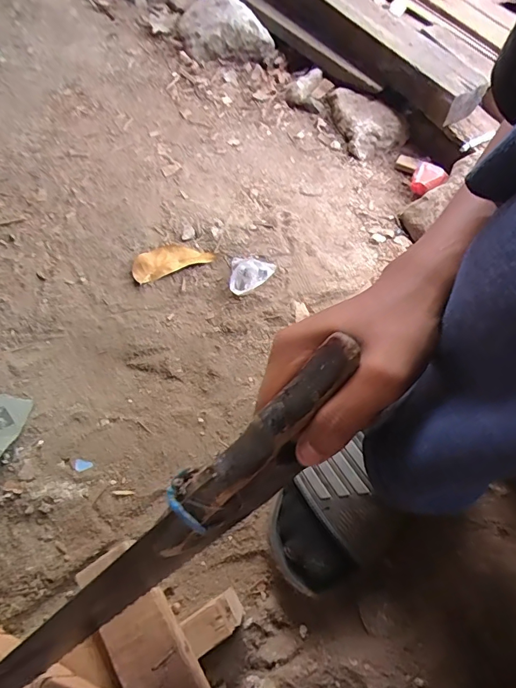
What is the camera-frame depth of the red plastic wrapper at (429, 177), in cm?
64.0
